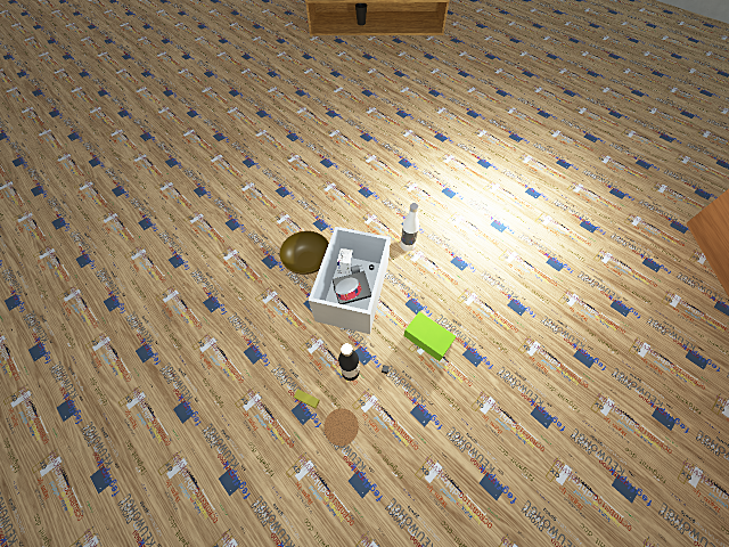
The bottle at (x=410, y=229) is at a depth of one hundred twenty-seven centimetres.
The can at (x=347, y=288) is at a depth of one hundred fourteen centimetres.
The bowl at (x=303, y=252) is at a depth of one hundred thirty-eight centimetres.
The surface at (x=57, y=299) is at a depth of one hundred twenty-nine centimetres.
The surface at (x=304, y=234) is at a depth of one hundred thirty-seven centimetres.
The surface at (x=287, y=264) is at a depth of one hundred thirty-two centimetres.
The surface at (x=344, y=262) has a depth from the camera of one hundred nineteen centimetres.
The distance between the lens and the surface at (x=291, y=244) is one hundred thirty-six centimetres.
